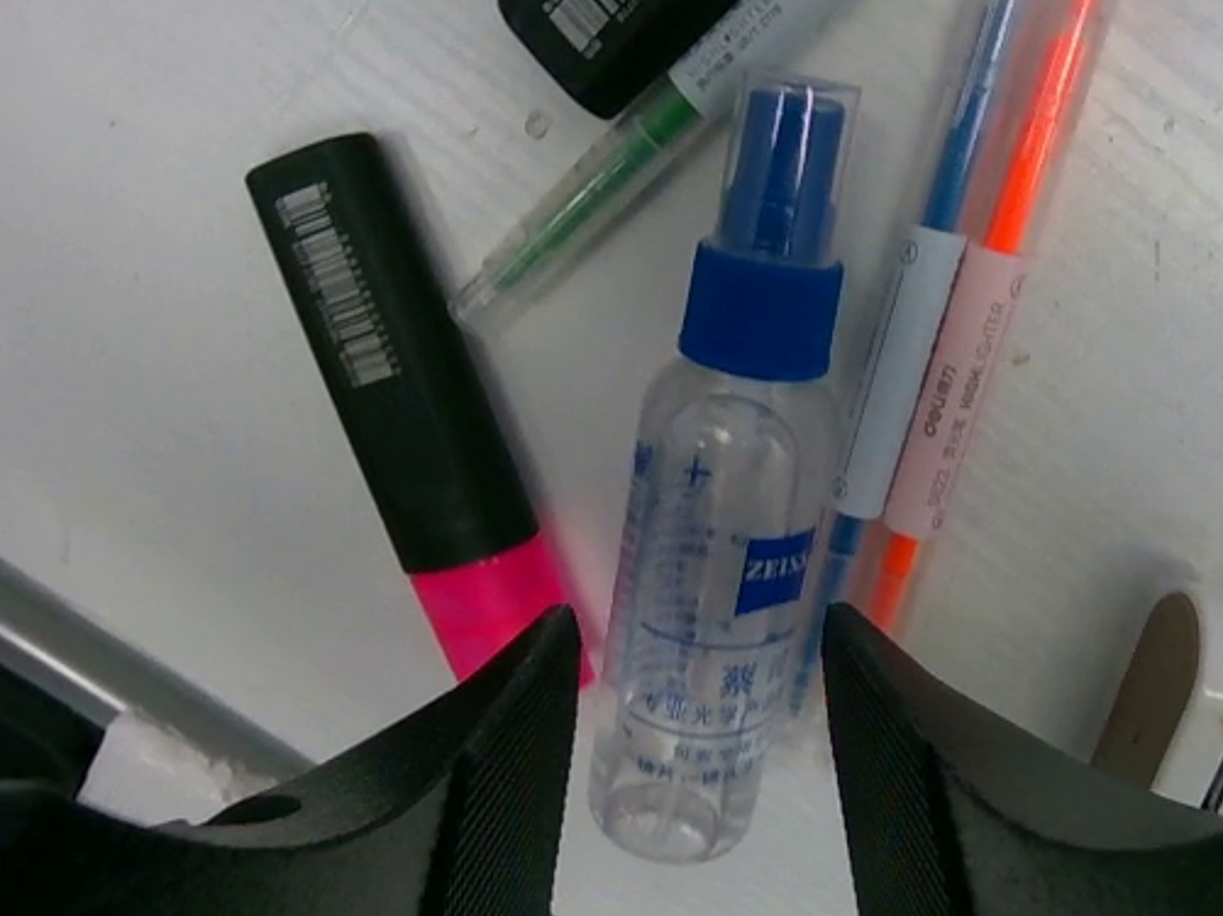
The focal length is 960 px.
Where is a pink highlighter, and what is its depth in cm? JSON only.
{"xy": [401, 392], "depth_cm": 15.6}
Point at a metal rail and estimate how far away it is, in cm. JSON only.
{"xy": [54, 607], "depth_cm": 20.6}
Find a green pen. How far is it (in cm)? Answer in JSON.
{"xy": [596, 194], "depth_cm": 15.1}
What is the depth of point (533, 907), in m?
0.11
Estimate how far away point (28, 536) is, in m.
0.20
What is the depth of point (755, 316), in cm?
13.4
